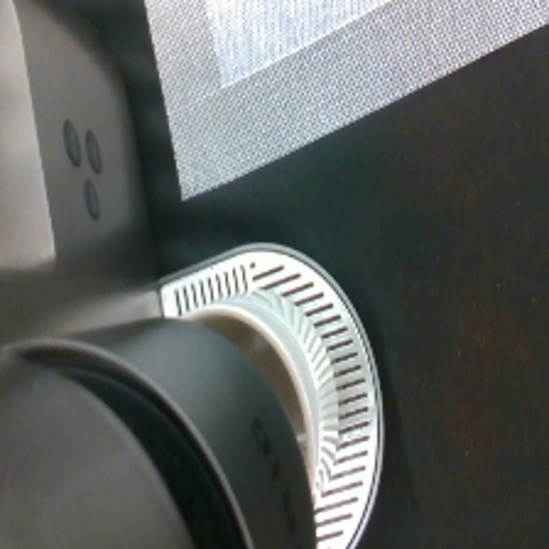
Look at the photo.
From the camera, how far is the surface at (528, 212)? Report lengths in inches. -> 14.6
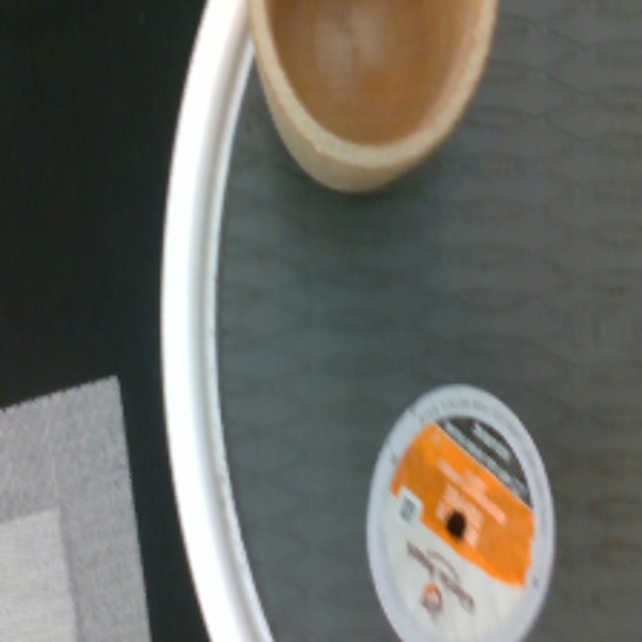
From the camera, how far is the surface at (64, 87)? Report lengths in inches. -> 16.2
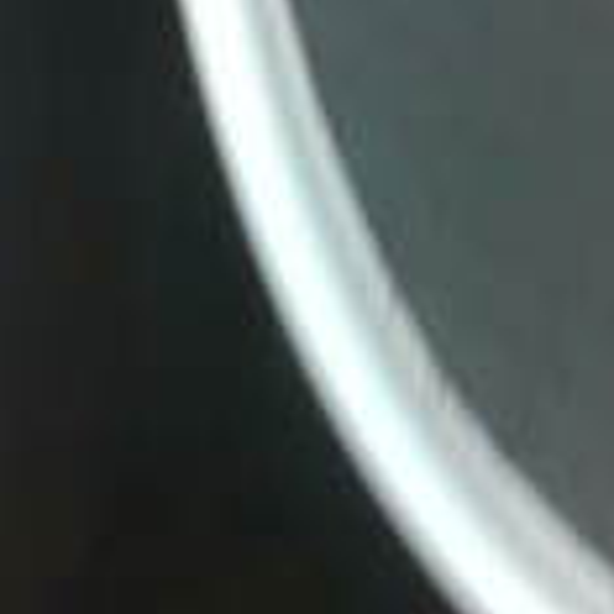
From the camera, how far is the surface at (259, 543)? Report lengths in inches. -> 16.7
